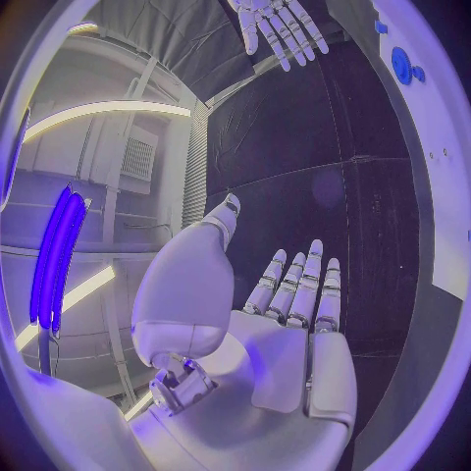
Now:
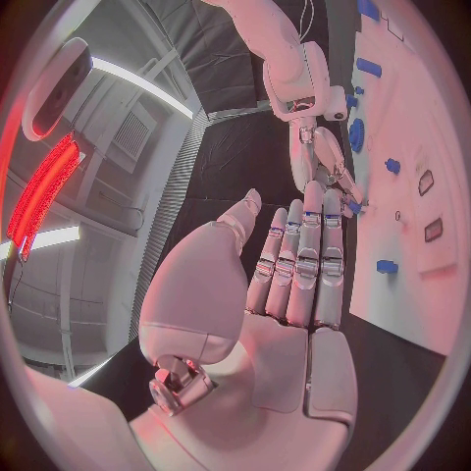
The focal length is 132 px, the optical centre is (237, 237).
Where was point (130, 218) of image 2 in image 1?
[158, 236]
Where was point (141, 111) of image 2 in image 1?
[140, 132]
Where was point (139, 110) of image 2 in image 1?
[137, 132]
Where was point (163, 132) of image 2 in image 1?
[167, 142]
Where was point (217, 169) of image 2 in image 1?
[232, 153]
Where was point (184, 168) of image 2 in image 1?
[198, 166]
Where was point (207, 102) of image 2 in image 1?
[201, 91]
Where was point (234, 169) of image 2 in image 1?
[250, 146]
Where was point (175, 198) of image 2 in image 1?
[197, 200]
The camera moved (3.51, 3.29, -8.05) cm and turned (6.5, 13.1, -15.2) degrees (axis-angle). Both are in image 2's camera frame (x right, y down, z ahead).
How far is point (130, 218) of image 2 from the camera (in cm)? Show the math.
Same point in image 1: (158, 236)
Lens distortion: too large to triangulate
Estimated depth ~ 157.5 cm
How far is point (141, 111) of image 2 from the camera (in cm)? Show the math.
Same point in image 1: (140, 132)
Lens distortion: too large to triangulate
Estimated depth ~ 137.3 cm
